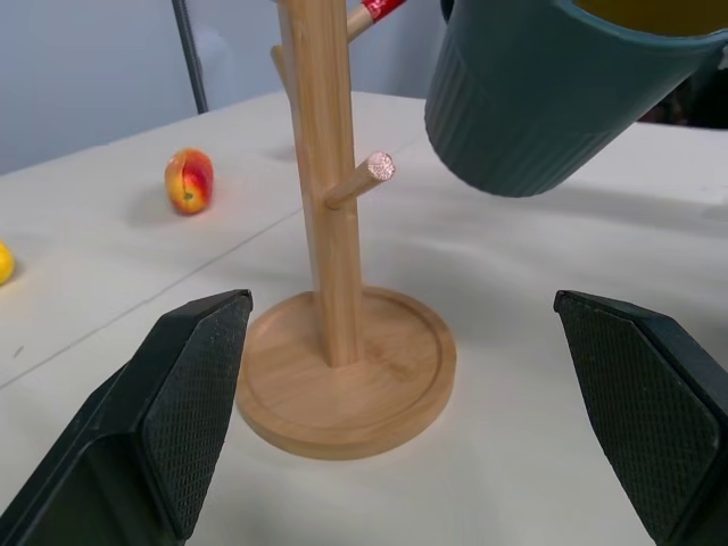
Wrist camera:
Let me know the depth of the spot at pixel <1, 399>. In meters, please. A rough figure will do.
0.25
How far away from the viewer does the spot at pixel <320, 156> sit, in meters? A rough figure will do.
0.20
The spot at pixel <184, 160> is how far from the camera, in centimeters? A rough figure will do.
42
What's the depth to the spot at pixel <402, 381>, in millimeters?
242
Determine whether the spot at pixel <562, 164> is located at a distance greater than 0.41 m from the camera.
nope
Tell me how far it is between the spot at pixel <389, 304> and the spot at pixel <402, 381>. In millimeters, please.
64
